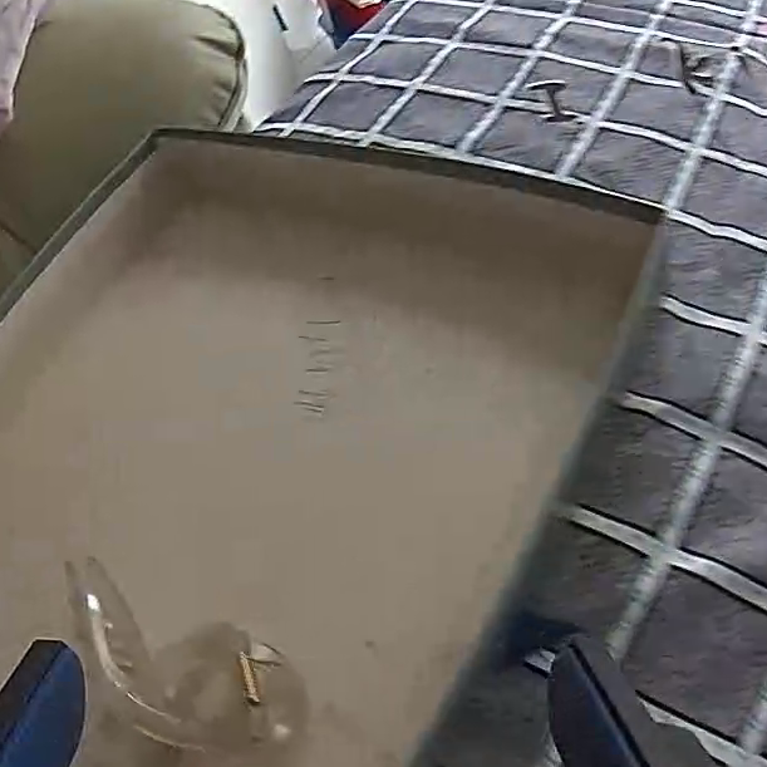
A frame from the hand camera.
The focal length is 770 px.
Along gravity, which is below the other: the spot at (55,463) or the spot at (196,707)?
the spot at (55,463)
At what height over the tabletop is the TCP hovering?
approximately 0.068 metres
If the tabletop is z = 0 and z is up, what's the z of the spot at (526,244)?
approximately 0.016 metres
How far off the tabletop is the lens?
approximately 0.192 metres
